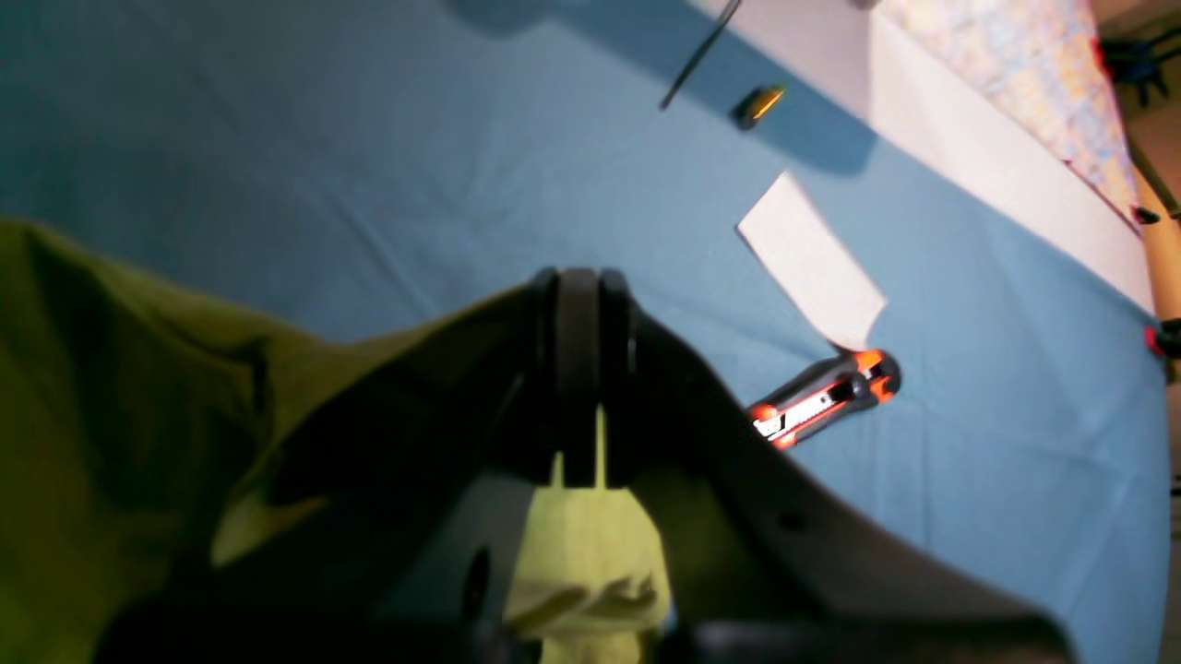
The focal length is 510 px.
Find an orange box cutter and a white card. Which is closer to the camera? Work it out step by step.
Orange box cutter: pixel (846, 384), depth ≈ 35.1 cm
White card: pixel (838, 298), depth ≈ 39.0 cm
Depths: 35.1 < 39.0
Closer: orange box cutter
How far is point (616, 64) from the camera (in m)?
0.336
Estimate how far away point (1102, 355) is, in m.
0.584
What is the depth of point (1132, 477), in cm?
55.5
